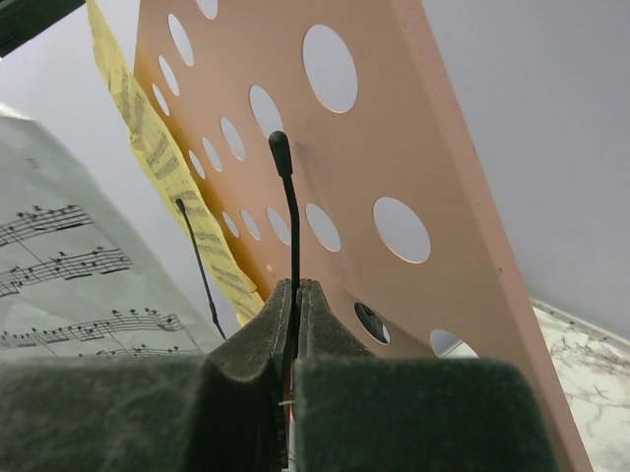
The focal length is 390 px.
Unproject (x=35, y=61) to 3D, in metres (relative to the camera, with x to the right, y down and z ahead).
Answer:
(-0.448, -0.282, 0.606)

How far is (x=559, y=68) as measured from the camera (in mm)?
447

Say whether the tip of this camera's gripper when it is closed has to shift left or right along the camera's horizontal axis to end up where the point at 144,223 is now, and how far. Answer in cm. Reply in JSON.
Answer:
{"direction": "left", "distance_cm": 30.7}

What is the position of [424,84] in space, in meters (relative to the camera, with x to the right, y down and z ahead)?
(0.019, -0.028, 0.070)

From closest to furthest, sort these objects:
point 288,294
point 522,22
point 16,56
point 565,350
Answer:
1. point 288,294
2. point 522,22
3. point 16,56
4. point 565,350

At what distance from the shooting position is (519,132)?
570 millimetres

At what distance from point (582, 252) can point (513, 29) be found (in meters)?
0.365

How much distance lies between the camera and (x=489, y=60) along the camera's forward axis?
0.531m

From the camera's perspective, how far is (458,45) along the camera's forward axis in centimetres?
56.3

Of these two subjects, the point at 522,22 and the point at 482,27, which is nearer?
the point at 522,22

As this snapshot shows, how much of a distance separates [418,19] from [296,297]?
85 mm

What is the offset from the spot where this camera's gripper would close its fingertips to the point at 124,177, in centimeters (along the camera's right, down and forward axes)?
(-33.2, -12.7, 52.1)

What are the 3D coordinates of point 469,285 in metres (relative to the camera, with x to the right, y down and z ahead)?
(0.035, 0.011, 0.089)

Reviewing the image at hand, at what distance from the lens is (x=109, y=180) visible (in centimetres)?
66.4

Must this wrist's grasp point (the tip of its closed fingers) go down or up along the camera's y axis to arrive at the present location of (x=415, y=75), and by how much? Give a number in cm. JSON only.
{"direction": "up", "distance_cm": 4.9}

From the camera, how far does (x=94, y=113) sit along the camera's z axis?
0.641 meters

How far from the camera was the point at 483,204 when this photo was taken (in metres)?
0.076

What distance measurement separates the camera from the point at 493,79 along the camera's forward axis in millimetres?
545

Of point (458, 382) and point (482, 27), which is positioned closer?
point (458, 382)

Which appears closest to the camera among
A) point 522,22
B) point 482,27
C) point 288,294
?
point 288,294

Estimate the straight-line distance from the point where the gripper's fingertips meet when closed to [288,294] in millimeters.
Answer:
23

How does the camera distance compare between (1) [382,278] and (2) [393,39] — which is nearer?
(2) [393,39]

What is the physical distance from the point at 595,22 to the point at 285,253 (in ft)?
1.357

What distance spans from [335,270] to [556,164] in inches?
20.72

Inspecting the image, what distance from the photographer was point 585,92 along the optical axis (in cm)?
43.9

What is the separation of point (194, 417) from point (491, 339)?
0.078 metres

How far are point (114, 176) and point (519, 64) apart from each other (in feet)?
2.125
